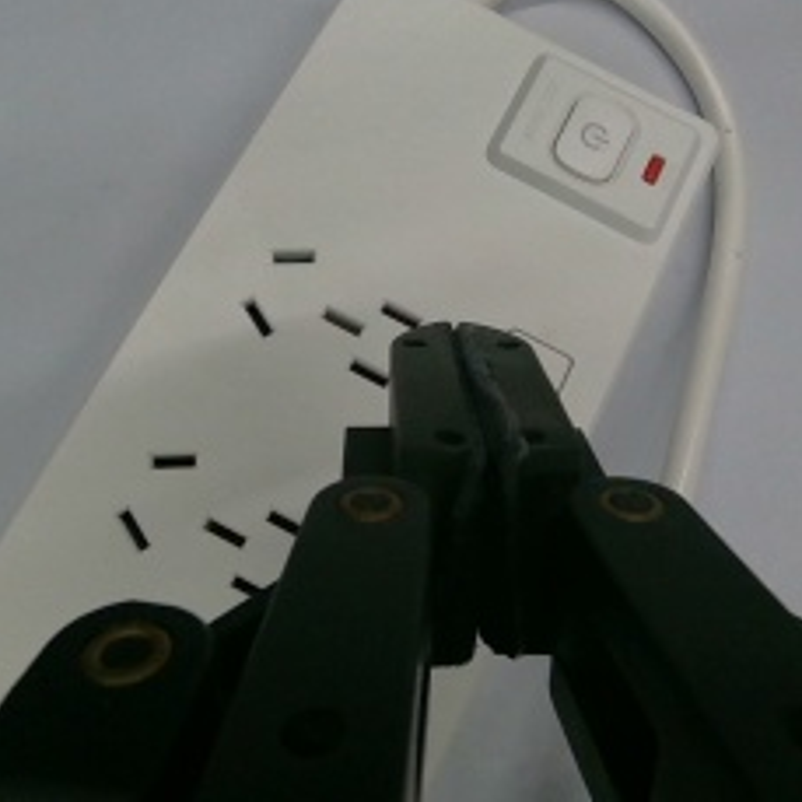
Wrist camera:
**Seen from the camera, does reaching the button at (597,134) from its left put the hand between the power strip at (467,180) and the button at (597,134)? Return JSON.**
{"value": "yes"}

**If you stuck a marker halfway between the button at (597,134) and the power strip at (467,180), which side of the marker would the power strip at (467,180) be on, right or left? Return JSON.**
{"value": "left"}

